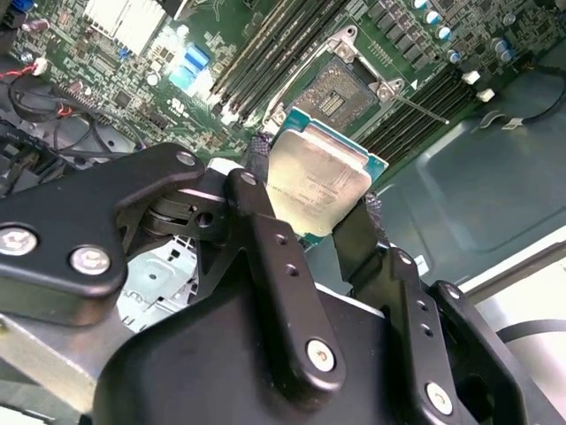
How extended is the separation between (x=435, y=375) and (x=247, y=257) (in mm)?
49

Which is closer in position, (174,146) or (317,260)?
(174,146)

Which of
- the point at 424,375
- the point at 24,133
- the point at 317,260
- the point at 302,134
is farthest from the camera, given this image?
the point at 317,260

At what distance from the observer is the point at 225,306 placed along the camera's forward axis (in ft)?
0.231

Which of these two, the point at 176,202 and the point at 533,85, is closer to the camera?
the point at 176,202

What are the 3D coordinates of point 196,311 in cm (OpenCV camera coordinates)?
(-1.6, 1.9, 6.7)

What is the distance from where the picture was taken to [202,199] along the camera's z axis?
0.332ft

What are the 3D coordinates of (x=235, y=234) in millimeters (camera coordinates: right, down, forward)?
(-12, 6, 94)

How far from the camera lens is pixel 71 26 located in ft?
0.851

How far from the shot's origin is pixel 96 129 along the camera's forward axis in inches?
12.54

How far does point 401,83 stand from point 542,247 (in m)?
0.159

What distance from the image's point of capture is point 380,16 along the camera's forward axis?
24.8cm

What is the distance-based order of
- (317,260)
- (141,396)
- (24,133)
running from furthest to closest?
(317,260) → (24,133) → (141,396)

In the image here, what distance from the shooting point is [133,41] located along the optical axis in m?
0.258

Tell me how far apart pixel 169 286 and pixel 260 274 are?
0.248m

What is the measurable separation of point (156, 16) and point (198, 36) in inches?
1.22

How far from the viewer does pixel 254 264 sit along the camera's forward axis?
0.263 feet

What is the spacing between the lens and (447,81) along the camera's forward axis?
271 millimetres

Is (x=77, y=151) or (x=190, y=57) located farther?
(x=77, y=151)

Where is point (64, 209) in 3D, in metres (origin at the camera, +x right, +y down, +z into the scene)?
(-0.042, 0.000, 0.068)

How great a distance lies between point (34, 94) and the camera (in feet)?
0.932

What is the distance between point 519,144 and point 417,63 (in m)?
0.093

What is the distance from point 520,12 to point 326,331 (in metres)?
0.289
